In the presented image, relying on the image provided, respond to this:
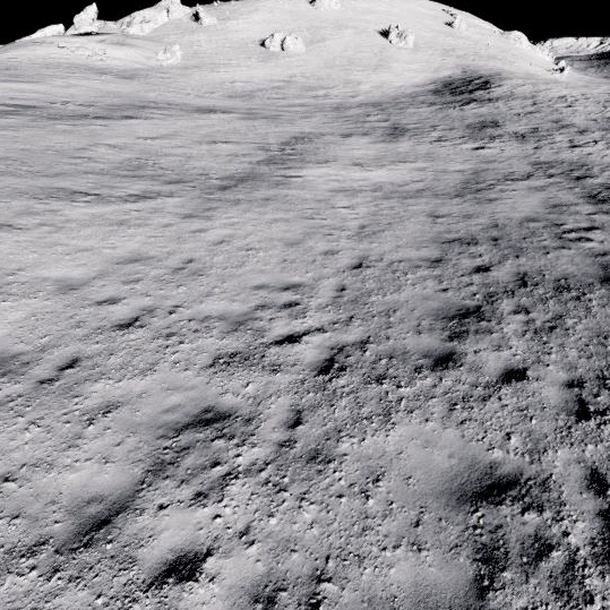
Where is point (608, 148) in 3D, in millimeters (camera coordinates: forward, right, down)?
(21112, 17646, -9066)

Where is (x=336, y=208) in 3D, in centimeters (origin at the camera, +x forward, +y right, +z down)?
(1357, 119, -358)

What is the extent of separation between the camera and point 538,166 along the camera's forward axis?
18454 mm

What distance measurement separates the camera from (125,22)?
76319mm

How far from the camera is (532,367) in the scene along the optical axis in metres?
6.52

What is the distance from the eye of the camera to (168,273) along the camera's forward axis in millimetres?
9124

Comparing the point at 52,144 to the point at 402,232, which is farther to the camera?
the point at 52,144

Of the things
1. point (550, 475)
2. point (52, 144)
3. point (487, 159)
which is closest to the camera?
point (550, 475)

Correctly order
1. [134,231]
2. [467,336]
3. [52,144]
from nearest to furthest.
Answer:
[467,336]
[134,231]
[52,144]

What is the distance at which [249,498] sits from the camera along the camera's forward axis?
4.57 metres

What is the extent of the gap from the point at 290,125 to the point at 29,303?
2574cm

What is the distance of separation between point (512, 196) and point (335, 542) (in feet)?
49.8

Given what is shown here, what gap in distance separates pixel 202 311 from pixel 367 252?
5170 mm

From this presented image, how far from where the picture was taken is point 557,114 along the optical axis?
30636 mm

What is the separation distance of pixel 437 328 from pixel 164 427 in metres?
5.47

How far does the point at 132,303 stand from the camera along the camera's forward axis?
7969mm

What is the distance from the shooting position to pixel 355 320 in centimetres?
780

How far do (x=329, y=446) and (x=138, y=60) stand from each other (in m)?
65.3

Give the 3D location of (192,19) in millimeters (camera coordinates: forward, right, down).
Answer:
(75306, -22967, -58453)

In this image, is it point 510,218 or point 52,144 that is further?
point 52,144

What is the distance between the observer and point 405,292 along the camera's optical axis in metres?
8.74

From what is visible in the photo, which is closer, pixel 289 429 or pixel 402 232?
pixel 289 429

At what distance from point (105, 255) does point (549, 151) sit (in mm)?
23913
